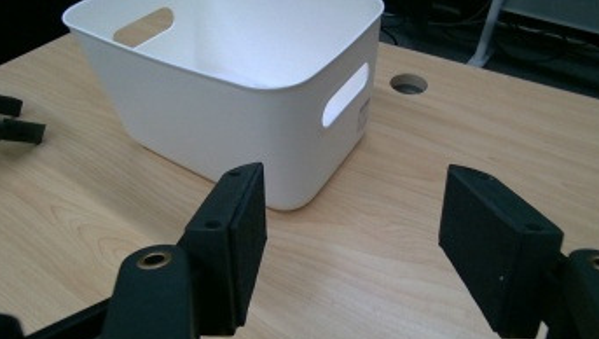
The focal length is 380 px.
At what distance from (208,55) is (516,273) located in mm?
494

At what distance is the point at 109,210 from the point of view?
384 mm

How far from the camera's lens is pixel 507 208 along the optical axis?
75 mm

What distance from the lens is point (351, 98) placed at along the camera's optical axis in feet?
1.13

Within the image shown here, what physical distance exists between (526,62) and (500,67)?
148 millimetres

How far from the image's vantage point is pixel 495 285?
7.5cm

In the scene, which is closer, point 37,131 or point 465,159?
point 465,159

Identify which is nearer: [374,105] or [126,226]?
[126,226]

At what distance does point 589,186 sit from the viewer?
1.204 ft

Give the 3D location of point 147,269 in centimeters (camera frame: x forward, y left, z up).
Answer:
(6.6, 2.6, -1.7)

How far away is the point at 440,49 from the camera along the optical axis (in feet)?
5.88

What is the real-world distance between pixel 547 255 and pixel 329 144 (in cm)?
27.3

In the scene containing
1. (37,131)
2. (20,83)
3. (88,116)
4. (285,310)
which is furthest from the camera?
(20,83)

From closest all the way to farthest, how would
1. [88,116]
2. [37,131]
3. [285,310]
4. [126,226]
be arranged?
[285,310]
[126,226]
[37,131]
[88,116]

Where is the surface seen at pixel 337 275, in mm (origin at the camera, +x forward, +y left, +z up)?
(318, -33, -90)

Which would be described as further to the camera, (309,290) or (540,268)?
(309,290)

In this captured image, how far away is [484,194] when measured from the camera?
8.2 centimetres

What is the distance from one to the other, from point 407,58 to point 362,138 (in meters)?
0.19

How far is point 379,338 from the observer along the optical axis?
279 mm

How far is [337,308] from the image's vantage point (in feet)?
0.98

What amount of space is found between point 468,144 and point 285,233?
0.762ft

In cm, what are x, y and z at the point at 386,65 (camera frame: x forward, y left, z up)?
(54.0, -12.6, 14.8)

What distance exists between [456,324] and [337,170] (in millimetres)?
186
